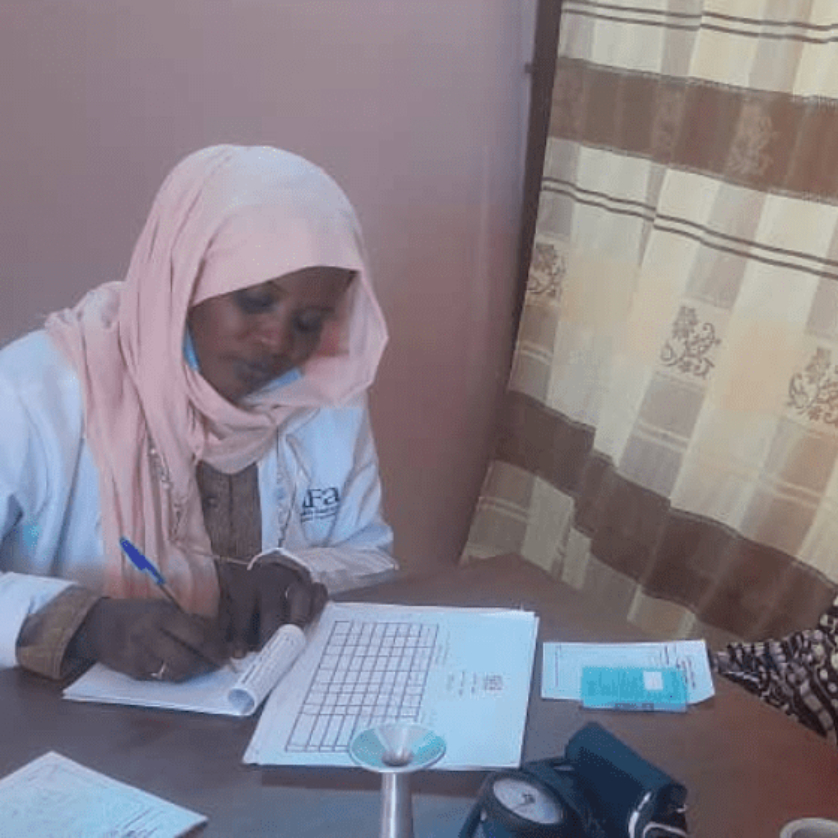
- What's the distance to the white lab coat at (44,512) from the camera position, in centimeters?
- roughly 184.2 centimeters
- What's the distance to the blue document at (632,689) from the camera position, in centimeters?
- roughly 164.7 centimeters
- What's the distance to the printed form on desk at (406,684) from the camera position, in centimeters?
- roughly 162.1 centimeters
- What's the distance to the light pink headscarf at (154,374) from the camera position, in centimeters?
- roughly 187.8 centimeters
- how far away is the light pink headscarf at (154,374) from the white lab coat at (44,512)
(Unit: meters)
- roughly 0.198 meters
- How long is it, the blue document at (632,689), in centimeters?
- roughly 10.5 centimeters
